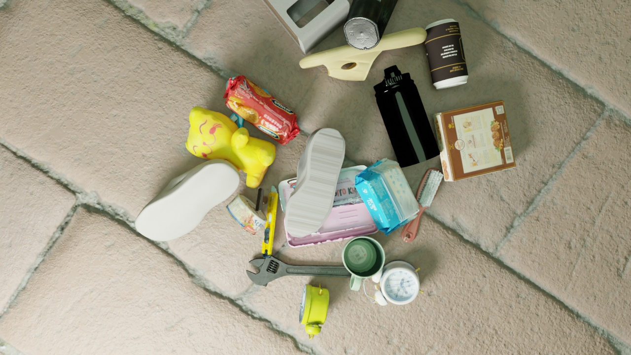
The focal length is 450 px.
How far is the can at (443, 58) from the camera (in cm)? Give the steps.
Opposite edges: (438, 20), (451, 87)
Real size across the view ≈ 13.9 cm
Apparent size = √((451 − 438)² + (87 − 20)²) = 68 px
Distance from the camera = focal length × real size ÷ apparent size = 450 × 13.9 ÷ 68 = 92.0 cm
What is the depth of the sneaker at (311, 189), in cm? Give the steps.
Opposite edges: (331, 128), (299, 237)
Real size across the view ≈ 23.7 cm
Apparent size = √((331 − 299)² + (237 − 128)²) = 114 px
Distance from the camera = focal length × real size ÷ apparent size = 450 × 23.7 ÷ 114 = 93.6 cm
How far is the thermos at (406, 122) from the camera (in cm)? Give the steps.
Opposite edges: (387, 67), (421, 162)
Real size across the view ≈ 20.6 cm
Apparent size = √((421 − 387)² + (162 − 67)²) = 101 px
Distance from the camera = focal length × real size ÷ apparent size = 450 × 20.6 ÷ 101 = 91.8 cm
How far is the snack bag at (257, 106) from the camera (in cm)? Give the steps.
Opposite edges: (226, 85), (297, 134)
Real size across the view ≈ 18.0 cm
Apparent size = √((297 − 226)² + (134 − 85)²) = 86 px
Distance from the camera = focal length × real size ÷ apparent size = 450 × 18.0 ÷ 86 = 94.2 cm
